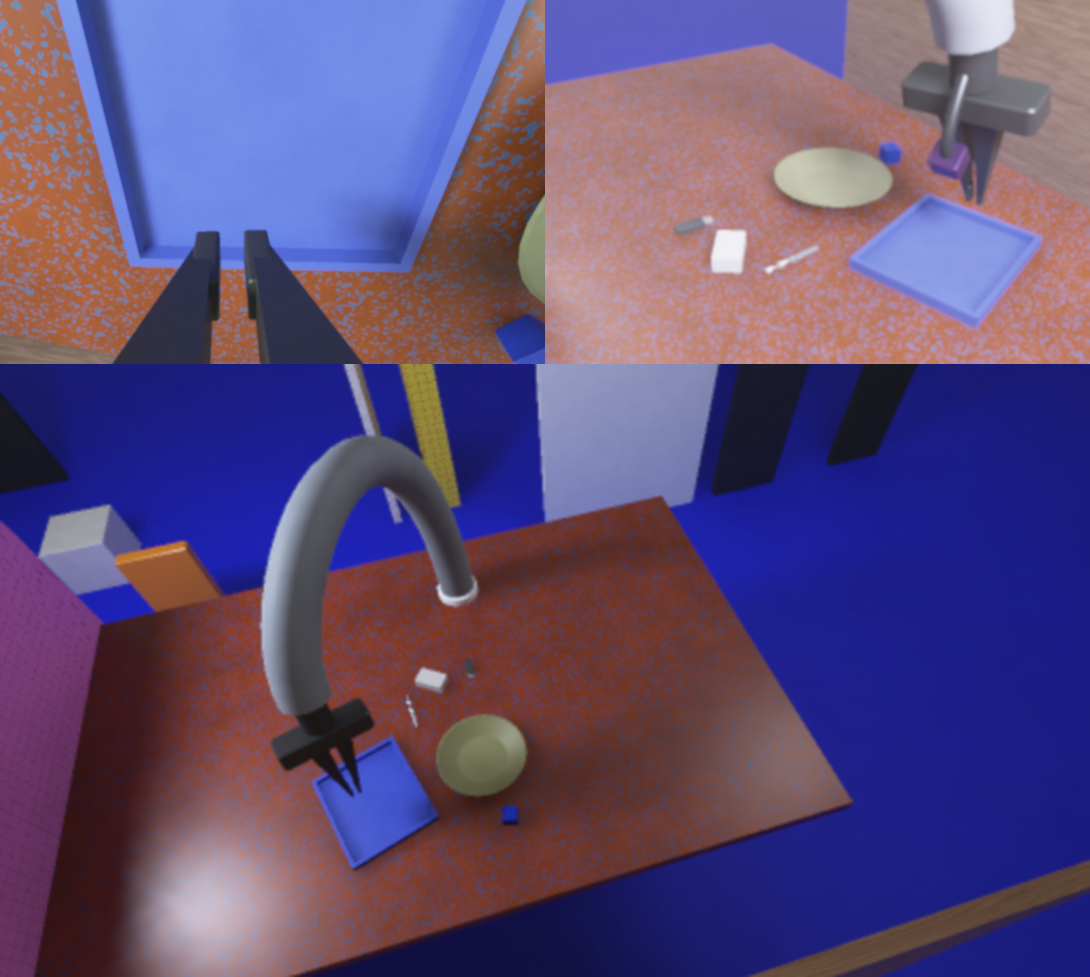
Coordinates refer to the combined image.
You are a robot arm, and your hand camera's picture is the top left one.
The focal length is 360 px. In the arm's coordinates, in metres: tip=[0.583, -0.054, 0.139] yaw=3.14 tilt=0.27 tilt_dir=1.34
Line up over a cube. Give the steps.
Cube: at (533, 345)
Spot straight below the gripper: (239, 127)
Offset right in the picture ≈ 0.197 m
Offset up in the picture ≈ -0.149 m
Picture right, in the arm's axes = (cos(yaw), sin(yaw)) = (cos(3.14), sin(3.14)) = (-1.000, 0.002)
Picture up, in the arm's axes = (-sin(yaw), cos(yaw)) = (-0.002, -1.000)
Move = offset right × picture right + offset up × picture up = 0.197 × (-1.000, 0.002) + (-0.149) × (-0.002, -1.000) = (-0.197, 0.149) m
Goal = tip + move = (0.583, -0.054) + (-0.197, 0.149) = (0.386, 0.095) m
Length of the move = √((-0.197)² + 0.149²) = 0.247 m
Lined up to begin with (within 0.02 m)? 0.247 ≥ 0.02, so no
